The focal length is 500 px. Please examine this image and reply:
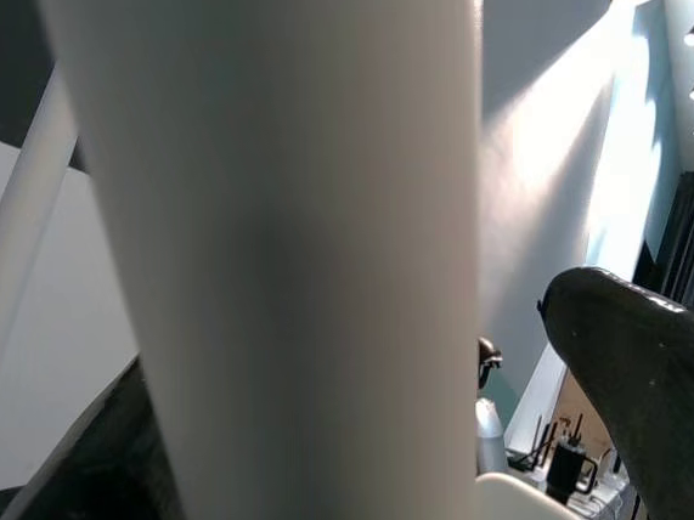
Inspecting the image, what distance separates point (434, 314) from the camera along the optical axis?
6.8 cm

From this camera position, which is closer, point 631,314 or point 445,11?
point 445,11

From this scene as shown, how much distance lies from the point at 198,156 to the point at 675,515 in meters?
0.074

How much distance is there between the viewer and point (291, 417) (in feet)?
0.200

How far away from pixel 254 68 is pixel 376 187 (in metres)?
0.018

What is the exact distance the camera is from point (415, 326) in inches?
2.61

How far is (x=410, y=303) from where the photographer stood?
0.065 metres

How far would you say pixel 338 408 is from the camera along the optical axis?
0.062m

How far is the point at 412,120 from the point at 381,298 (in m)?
0.022

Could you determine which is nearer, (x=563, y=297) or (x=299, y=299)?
(x=299, y=299)

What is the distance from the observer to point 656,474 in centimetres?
6.7

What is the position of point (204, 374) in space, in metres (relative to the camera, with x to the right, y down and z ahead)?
(-0.017, 0.014, 0.061)

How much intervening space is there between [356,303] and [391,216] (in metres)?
0.011

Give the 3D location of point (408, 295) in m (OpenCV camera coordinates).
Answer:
(0.008, 0.005, 0.064)

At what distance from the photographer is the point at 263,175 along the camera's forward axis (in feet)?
0.177

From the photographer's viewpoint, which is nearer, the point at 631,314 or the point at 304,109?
the point at 304,109

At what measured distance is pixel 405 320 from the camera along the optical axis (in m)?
0.065

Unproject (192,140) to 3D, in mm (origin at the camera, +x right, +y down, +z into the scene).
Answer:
(-16, -13, 53)

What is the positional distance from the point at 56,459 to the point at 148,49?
52 mm

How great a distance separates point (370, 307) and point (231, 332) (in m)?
0.017

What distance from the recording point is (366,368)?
0.063 meters
